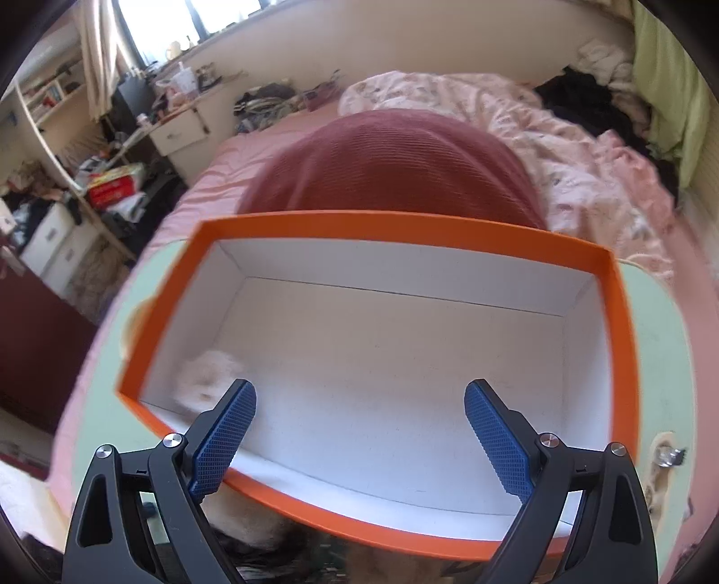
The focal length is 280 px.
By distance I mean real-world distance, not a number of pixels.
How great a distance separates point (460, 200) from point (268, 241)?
14.1cm

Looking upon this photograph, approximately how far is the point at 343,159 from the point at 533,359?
0.680ft

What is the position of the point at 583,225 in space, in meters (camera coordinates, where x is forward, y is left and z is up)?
(0.280, -0.313, 0.111)

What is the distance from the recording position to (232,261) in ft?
0.614

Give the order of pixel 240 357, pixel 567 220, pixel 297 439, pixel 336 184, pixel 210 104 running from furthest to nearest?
pixel 210 104
pixel 567 220
pixel 336 184
pixel 240 357
pixel 297 439

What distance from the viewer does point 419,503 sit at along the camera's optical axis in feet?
0.358

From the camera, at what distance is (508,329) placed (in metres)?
0.144

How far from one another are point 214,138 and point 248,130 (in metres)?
0.169

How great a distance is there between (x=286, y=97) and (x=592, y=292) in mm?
1427

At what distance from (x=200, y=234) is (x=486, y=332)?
0.188 metres

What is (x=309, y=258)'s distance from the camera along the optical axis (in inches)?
6.54

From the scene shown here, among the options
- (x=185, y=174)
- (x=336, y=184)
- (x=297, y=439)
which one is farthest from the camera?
(x=185, y=174)

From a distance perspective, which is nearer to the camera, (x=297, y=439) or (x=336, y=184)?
(x=297, y=439)

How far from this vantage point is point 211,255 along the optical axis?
0.167 meters

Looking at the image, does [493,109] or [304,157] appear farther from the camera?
[493,109]

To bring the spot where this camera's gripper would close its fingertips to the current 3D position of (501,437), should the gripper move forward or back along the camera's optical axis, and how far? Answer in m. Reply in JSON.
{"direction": "back", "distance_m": 0.055}

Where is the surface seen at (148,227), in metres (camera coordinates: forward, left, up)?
(1.152, 1.156, 0.431)

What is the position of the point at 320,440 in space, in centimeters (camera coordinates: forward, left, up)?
(13.7, 2.1, -7.3)

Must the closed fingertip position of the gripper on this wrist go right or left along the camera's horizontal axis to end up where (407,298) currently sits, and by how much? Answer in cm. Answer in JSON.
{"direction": "right", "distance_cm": 2.9}

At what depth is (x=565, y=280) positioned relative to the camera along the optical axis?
116 millimetres

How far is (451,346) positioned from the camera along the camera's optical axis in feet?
0.485

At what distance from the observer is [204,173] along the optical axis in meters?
0.900

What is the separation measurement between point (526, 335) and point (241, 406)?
151mm

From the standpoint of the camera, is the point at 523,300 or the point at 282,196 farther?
the point at 282,196

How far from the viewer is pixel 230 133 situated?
1.037m

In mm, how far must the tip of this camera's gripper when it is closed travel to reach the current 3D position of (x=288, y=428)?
55

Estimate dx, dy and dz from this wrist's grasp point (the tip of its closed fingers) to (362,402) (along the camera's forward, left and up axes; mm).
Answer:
(14, -1, -16)
